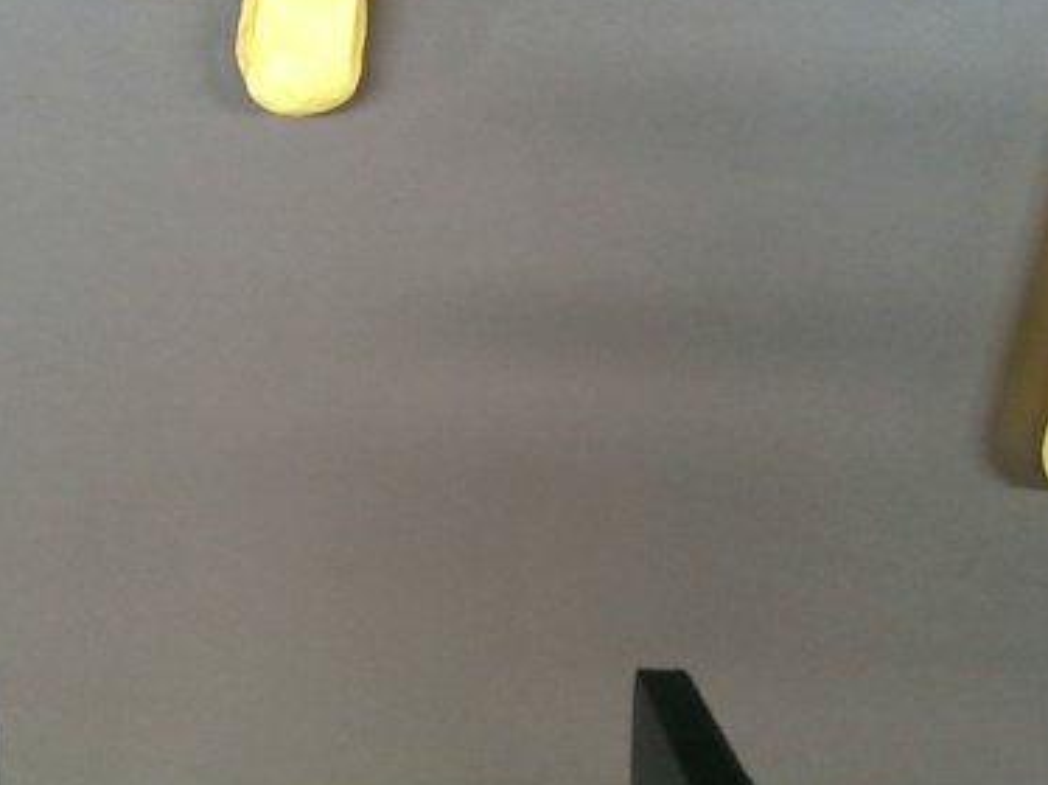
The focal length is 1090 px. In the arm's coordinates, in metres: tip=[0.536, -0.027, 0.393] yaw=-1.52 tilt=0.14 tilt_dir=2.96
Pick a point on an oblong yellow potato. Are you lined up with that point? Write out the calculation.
Oblong yellow potato: at (304, 18)
Where the gripper would land: (387, 283)
Gap right in the picture ~ -0.033 m
Gap up in the picture ~ 0.127 m
Picture right, in the arm's axes = (cos(yaw), sin(yaw)) = (cos(-1.52), sin(-1.52)) = (0.051, -0.999)
Picture up, in the arm's axes = (-sin(yaw), cos(yaw)) = (0.999, 0.051)
Move = gap right * picture right + gap up * picture up = -0.033 * (0.051, -0.999) + 0.127 * (0.999, 0.051) = (0.125, 0.039) m
New position = tip + move = (0.536, -0.027) + (0.125, 0.039) = (0.661, 0.012) m
Length of the move = sqrt(0.125**2 + 0.039**2) = 0.131 m
Lined up (within 0.02 m)? 0.131 >= 0.02, so no
